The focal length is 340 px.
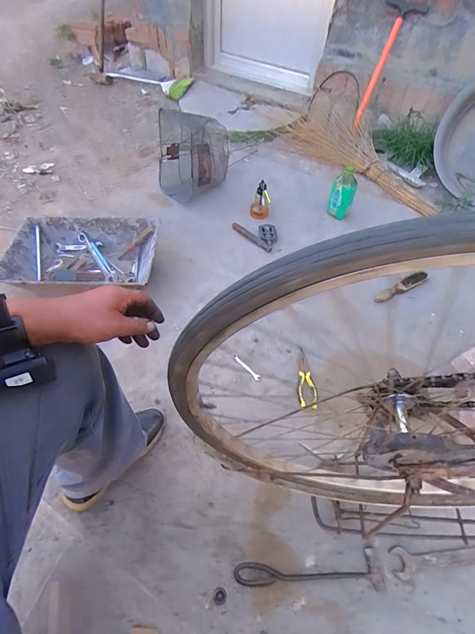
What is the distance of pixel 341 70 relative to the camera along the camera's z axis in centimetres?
154.2

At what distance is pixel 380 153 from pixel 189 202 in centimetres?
97.3

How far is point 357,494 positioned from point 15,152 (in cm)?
207.6

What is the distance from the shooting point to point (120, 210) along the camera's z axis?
140.1 centimetres

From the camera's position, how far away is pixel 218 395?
91.5 centimetres

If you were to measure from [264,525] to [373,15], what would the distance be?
6.176 ft

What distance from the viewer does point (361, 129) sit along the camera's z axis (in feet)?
5.116

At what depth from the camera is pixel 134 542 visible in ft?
2.334

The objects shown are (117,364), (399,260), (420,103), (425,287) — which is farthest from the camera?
(420,103)

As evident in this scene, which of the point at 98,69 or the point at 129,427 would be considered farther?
the point at 98,69

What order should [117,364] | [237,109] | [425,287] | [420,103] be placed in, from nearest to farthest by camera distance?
[117,364]
[425,287]
[420,103]
[237,109]

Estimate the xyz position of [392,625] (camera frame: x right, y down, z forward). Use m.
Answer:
(0.295, 0.588, 0.639)

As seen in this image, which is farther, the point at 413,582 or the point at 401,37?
the point at 401,37

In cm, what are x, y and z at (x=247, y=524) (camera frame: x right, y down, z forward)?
(2.2, 45.9, 74.2)

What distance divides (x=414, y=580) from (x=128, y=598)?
575mm

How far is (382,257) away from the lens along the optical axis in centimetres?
24.9

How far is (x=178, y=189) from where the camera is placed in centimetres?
142.5

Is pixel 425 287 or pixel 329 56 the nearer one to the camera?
pixel 425 287

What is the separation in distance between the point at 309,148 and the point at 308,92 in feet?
1.244

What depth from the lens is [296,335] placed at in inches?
41.59

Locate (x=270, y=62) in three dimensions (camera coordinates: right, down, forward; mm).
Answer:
(181, -1377, 1817)

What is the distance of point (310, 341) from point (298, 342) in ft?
0.126

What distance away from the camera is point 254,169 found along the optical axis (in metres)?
1.539
